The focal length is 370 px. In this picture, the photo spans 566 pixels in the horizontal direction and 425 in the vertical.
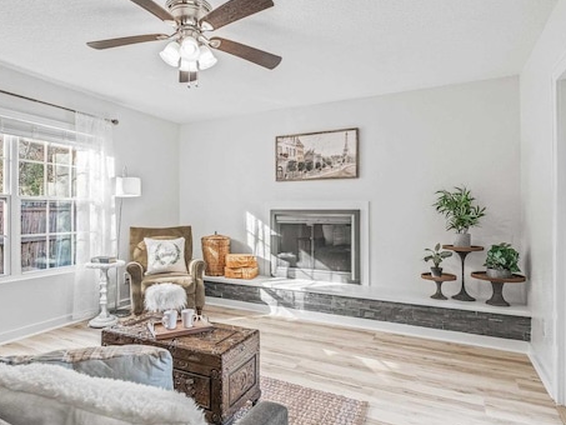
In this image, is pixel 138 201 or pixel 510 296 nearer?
pixel 510 296

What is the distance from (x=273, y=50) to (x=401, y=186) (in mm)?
2038

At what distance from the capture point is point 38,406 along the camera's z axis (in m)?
0.72

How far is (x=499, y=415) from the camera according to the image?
2.23 m

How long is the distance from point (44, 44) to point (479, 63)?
3603mm

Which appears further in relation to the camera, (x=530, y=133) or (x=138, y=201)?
(x=138, y=201)

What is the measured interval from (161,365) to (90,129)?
3.64 metres

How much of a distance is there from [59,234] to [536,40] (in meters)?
4.61

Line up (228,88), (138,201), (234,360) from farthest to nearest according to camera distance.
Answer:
(138,201) → (228,88) → (234,360)

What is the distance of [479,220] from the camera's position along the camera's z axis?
3.76 metres

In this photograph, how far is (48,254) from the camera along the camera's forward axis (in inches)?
143

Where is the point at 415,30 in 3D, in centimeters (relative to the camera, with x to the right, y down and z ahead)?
(93, -130, 270)

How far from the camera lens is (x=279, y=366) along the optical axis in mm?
2832

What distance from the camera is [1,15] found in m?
2.34

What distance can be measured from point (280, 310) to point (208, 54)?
286cm

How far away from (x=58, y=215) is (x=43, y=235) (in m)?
0.26

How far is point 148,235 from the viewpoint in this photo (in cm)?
436

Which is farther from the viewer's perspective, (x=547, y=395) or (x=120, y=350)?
(x=547, y=395)

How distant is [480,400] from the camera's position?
2399 millimetres

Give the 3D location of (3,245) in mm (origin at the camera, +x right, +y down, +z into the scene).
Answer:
(-2608, 308, 3259)

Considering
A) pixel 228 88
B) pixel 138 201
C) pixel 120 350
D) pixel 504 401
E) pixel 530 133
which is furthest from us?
pixel 138 201

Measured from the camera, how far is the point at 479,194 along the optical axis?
3.77m

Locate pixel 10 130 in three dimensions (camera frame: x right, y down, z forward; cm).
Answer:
(-252, -75, 326)
